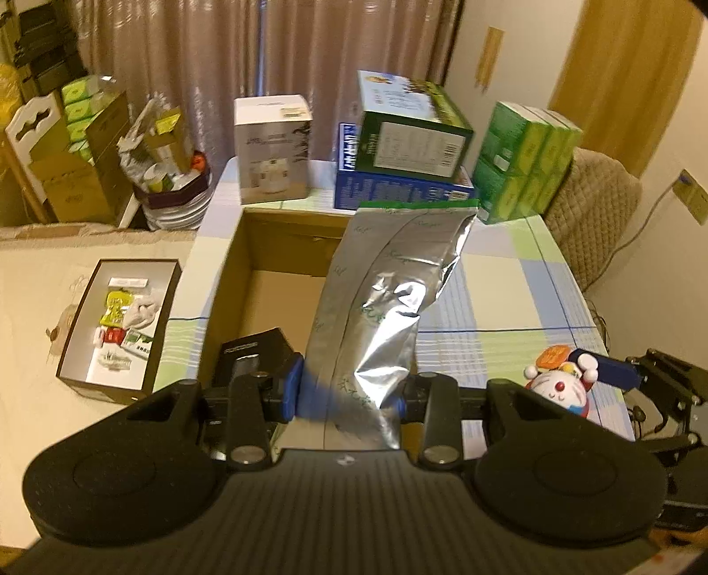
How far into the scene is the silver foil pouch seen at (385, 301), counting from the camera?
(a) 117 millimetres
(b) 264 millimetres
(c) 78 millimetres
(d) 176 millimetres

a

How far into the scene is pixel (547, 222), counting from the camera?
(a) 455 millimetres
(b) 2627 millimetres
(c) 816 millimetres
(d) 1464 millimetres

c

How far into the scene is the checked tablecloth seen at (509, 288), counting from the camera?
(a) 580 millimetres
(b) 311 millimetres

a

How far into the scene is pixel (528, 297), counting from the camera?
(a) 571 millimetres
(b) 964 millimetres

a

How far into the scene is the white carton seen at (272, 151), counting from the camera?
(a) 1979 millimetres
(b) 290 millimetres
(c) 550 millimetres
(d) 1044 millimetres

c

